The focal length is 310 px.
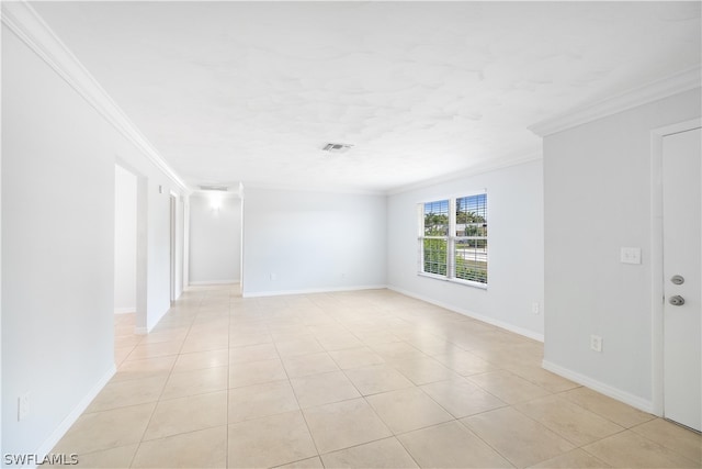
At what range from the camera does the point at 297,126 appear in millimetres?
3074

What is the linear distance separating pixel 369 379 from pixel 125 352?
109 inches

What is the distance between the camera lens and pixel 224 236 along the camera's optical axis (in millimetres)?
8367

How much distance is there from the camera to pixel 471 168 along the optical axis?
4.83 metres

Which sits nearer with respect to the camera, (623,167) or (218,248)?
(623,167)

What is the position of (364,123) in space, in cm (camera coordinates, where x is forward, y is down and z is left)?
(299, -108, -13)

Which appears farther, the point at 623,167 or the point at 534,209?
the point at 534,209

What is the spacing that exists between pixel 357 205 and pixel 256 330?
3.90 metres

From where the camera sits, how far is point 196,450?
6.16 feet

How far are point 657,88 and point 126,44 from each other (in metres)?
3.51

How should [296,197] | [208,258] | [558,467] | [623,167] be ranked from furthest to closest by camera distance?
[208,258] → [296,197] → [623,167] → [558,467]

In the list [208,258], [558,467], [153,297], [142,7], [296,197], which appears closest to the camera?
[142,7]

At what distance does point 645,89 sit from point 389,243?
5.48 metres

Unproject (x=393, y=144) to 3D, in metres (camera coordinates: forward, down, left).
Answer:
(3.64, -1.07, -0.50)

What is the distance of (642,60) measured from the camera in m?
1.93

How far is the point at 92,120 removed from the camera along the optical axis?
236cm

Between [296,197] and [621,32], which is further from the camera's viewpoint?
[296,197]

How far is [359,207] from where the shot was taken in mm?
7320

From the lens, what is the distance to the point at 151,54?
1.85m

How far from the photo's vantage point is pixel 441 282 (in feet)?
18.6

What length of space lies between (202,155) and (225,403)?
10.3 ft

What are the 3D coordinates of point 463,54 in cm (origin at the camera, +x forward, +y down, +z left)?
(185, -109, -68)

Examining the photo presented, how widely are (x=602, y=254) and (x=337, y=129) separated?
104 inches
